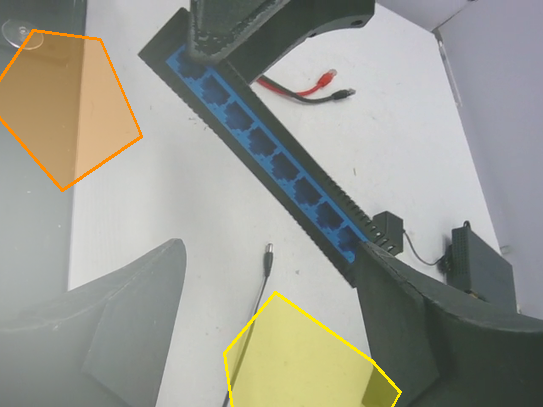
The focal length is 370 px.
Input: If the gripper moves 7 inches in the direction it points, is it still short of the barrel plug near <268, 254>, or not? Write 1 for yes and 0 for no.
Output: 0
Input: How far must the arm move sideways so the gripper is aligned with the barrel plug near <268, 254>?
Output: 0.2 inches left
